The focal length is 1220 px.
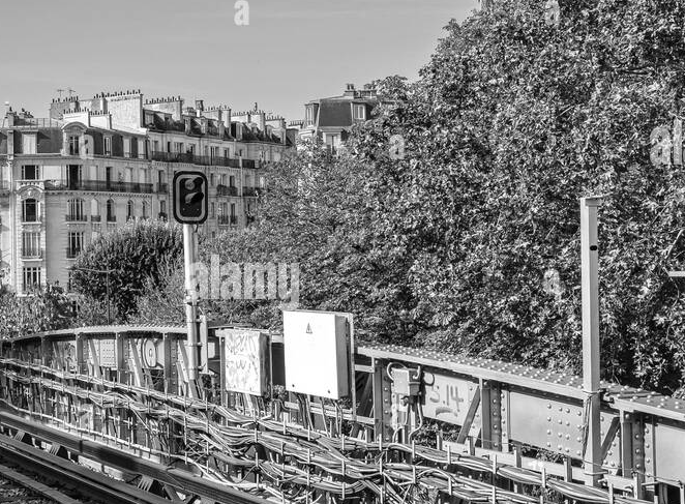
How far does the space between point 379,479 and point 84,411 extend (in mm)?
10158

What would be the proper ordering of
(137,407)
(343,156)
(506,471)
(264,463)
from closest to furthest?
(506,471) → (264,463) → (137,407) → (343,156)

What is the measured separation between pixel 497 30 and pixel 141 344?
9.57 meters

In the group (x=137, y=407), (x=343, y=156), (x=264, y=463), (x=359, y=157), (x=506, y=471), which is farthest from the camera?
(x=343, y=156)

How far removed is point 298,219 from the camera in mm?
42616

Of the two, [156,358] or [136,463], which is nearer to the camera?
[136,463]

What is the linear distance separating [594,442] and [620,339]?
828cm

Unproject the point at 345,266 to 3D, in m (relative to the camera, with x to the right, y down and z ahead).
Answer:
(0.06, 0.41, 34.26)

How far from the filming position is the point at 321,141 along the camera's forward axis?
47782 millimetres

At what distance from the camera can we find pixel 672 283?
62.3 ft

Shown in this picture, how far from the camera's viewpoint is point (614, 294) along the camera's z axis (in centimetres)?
1917

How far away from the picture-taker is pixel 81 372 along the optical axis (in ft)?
86.2

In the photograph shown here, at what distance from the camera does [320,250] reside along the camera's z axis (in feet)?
126

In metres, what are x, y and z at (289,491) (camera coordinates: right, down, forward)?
(-0.70, 3.18, 16.04)

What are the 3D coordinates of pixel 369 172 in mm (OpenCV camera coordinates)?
(706, -2092, 32558)

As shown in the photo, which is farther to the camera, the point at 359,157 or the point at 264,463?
the point at 359,157

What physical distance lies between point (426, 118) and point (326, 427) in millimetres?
11944

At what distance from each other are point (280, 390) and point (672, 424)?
31.7 ft

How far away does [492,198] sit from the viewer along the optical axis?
871 inches

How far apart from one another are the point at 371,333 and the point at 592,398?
2074cm

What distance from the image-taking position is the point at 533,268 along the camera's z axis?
865 inches

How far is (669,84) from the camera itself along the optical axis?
18.0 meters

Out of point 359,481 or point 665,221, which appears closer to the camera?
point 359,481
